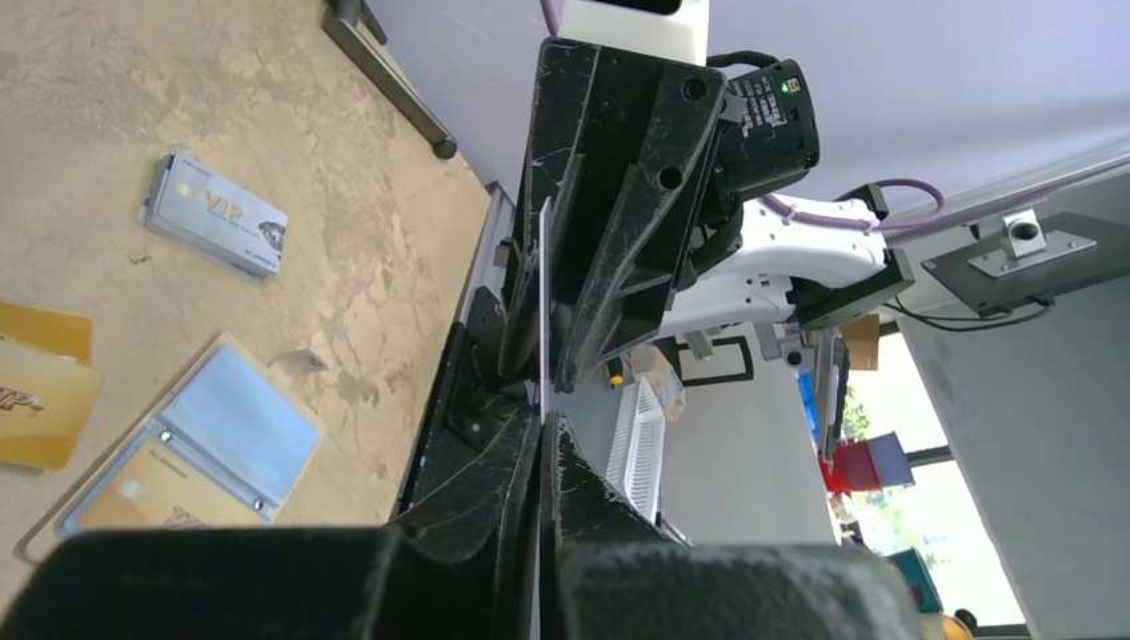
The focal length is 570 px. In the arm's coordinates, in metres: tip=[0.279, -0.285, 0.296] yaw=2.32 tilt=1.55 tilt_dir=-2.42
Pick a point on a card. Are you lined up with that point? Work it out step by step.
Card: at (159, 494)
Going straight down, the gripper lands at: (16, 583)
Offset right in the image ≈ 0.033 m
Offset up in the image ≈ 0.052 m
Image right, in the arm's axes = (cos(yaw), sin(yaw)) = (cos(2.32), sin(2.32)) = (-0.681, 0.732)
Image up, in the arm's axes = (-sin(yaw), cos(yaw)) = (-0.732, -0.681)
Move = offset right × image right + offset up × image up = 0.033 × (-0.681, 0.732) + 0.052 × (-0.732, -0.681) = (-0.061, -0.011) m
New position = tip + move = (0.279, -0.285) + (-0.061, -0.011) = (0.218, -0.296) m
Length of the move = √((-0.061)² + (-0.011)²) = 0.062 m
Lined up (within 0.02 m)? 0.062 ≥ 0.02, so no
